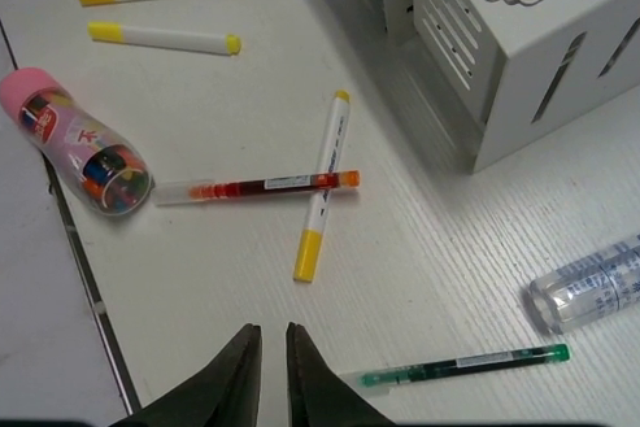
From the tips of the fingers, how far forward along the approach axis is the green pen at pixel [526, 357]? A rough figure will do. -> ~6 centimeters.
Looking at the image, how far left or right of the fingertips is the green pen at pixel [526, 357]? A rough figure will do. -> Right 13 centimeters.
